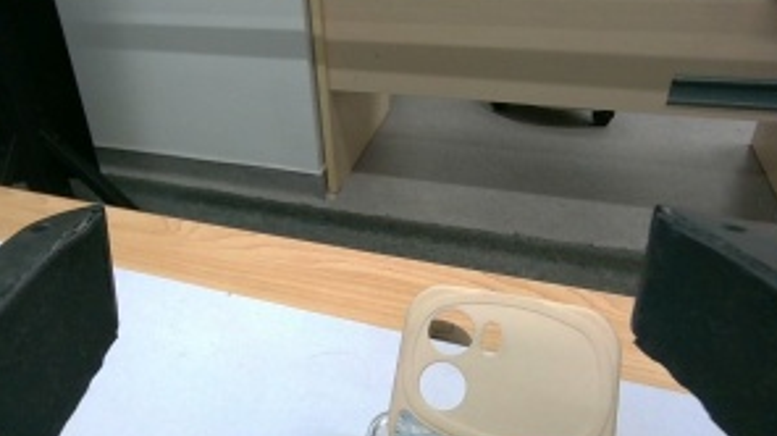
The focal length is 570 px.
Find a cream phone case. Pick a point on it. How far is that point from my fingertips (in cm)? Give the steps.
Where the fingertips would meet: pixel (366, 224), depth ≈ 11.2 cm
Cream phone case: pixel (502, 432), depth ≈ 21.0 cm
Ahead = object depth - fingertip depth = 21.0 - 11.2 = 9.8 cm
Right of the fingertips ≈ 5.8 cm
Down from the fingertips ≈ 8.3 cm
Total distance = √(ahead² + right² + down²) = √(9.8² + 5.8² + 8.3²) = 14.1 cm
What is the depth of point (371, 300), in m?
0.42
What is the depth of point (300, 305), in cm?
42.9
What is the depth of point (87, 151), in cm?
158.3
